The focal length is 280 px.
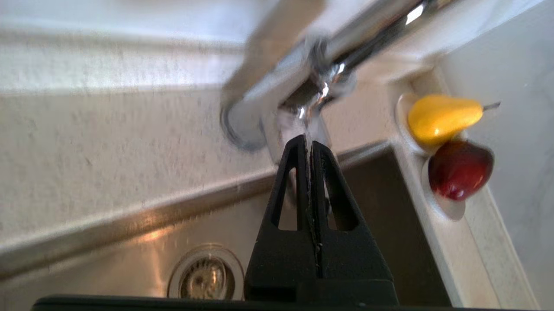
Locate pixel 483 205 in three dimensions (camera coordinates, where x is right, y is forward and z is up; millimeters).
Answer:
(331, 449, -75)

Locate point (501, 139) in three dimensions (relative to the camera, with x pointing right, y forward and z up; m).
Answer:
(0.340, 0.423, 0.030)

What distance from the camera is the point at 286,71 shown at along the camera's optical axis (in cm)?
19.1

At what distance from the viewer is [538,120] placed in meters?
0.39

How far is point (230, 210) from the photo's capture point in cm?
46.0

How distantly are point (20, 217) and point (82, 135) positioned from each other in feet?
0.19

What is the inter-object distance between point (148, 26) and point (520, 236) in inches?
21.99

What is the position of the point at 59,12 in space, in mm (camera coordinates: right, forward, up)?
(-119, 152, 80)

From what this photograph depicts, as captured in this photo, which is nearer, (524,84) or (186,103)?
(186,103)

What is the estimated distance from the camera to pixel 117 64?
0.20m

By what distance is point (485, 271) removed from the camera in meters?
0.46

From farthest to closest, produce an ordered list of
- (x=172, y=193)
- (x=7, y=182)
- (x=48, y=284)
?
(x=48, y=284)
(x=172, y=193)
(x=7, y=182)

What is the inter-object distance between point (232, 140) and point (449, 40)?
401mm

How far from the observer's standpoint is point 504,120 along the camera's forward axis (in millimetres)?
417

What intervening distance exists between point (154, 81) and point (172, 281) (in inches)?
10.94

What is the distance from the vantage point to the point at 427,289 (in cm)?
42.4

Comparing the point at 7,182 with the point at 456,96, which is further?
the point at 456,96

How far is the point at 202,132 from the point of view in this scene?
0.24 m

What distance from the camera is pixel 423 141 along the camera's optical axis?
1.386 feet

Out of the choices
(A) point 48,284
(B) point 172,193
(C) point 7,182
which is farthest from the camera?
(A) point 48,284

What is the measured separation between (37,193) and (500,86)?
54.8cm

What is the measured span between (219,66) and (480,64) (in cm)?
41.2

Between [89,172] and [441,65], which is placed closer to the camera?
[89,172]
